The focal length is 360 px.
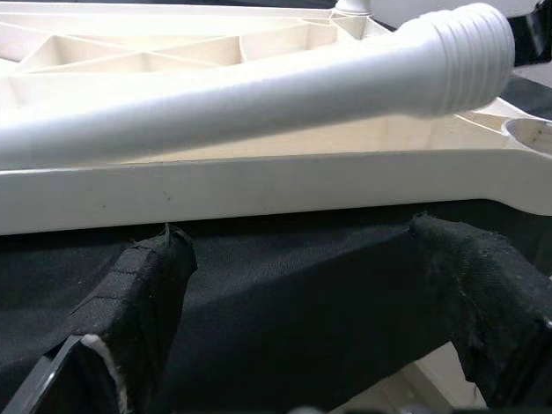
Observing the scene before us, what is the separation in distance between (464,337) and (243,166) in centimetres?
10.6

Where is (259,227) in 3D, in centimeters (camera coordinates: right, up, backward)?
(-0.8, -1.0, -17.4)

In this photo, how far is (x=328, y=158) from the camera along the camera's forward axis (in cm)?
16.1

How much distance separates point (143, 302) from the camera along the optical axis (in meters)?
0.072

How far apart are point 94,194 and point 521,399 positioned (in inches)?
6.11

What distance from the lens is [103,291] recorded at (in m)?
0.069

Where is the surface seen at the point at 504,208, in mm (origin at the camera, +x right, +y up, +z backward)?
(120, -1, -186)

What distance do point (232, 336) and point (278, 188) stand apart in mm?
68

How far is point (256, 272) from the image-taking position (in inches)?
6.21

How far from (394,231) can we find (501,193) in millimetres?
58

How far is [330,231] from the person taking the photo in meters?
0.176

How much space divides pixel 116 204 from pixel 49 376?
112 mm

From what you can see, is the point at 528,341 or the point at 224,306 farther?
the point at 224,306

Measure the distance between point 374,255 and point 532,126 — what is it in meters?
0.120

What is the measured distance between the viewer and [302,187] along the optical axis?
0.556 feet

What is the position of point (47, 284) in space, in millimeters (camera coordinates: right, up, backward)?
(-93, -31, -145)

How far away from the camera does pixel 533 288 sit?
0.064 m

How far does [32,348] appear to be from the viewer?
0.412 feet

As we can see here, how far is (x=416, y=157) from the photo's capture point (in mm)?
158

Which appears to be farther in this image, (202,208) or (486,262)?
(202,208)

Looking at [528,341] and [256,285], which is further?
[256,285]
